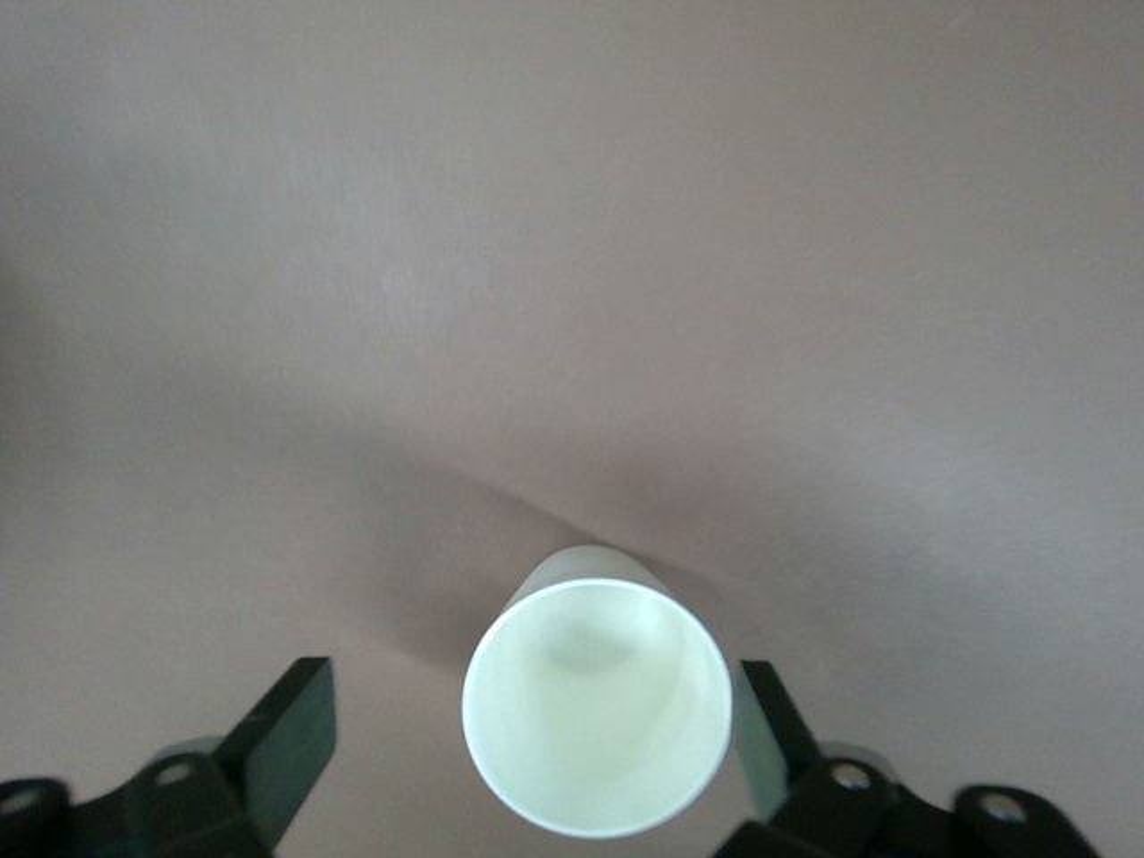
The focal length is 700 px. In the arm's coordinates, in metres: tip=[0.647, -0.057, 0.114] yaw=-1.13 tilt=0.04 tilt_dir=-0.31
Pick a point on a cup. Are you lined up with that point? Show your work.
Cup: at (569, 764)
Spot straight below the gripper: (543, 576)
Offset right in the image: about 0.008 m
Offset up in the image: about -0.046 m
Image right, in the arm's axes = (cos(yaw), sin(yaw)) = (cos(-1.13), sin(-1.13)) = (0.427, -0.904)
Image up, in the arm's axes = (-sin(yaw), cos(yaw)) = (0.904, 0.427)
Move = offset right * image right + offset up * image up = 0.008 * (0.427, -0.904) + (-0.046) * (0.904, 0.427) = (-0.038, -0.027) m
Goal = tip + move = (0.647, -0.057) + (-0.038, -0.027) = (0.609, -0.084) m
Distance to move = sqrt((-0.038)^2 + (-0.027)^2) = 0.047 m
Lined up (within 0.02 m)? 0.047 >= 0.02, so no
